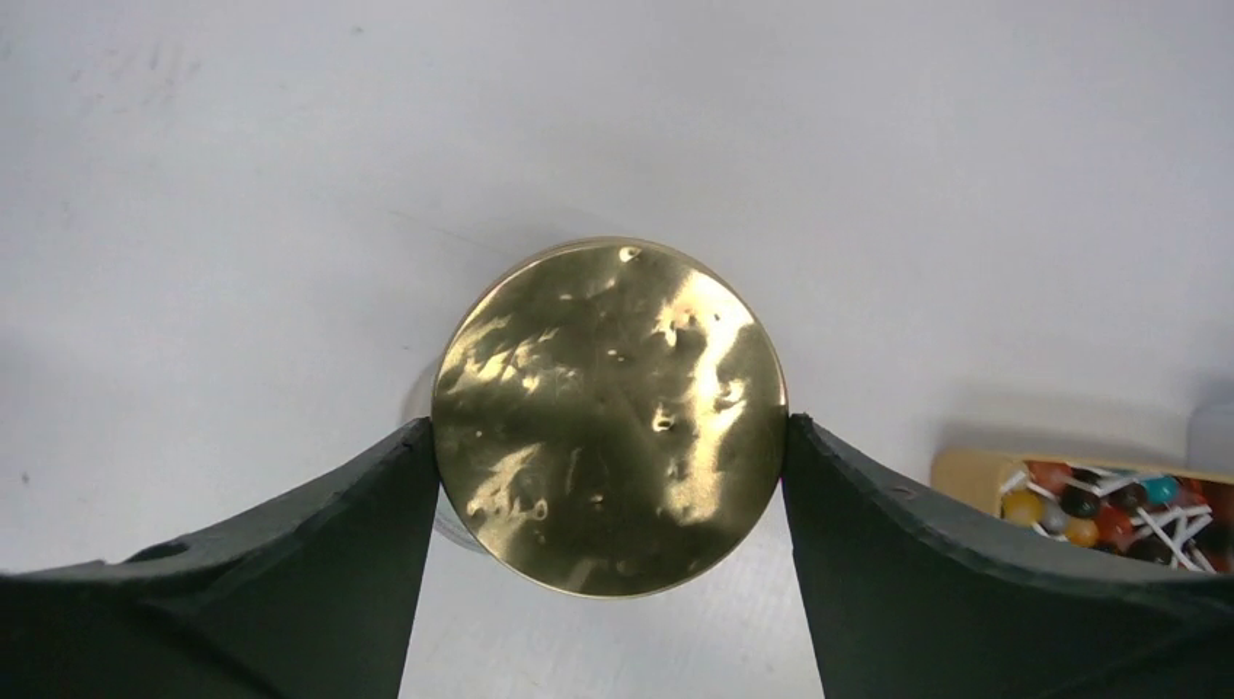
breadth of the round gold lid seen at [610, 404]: 79mm
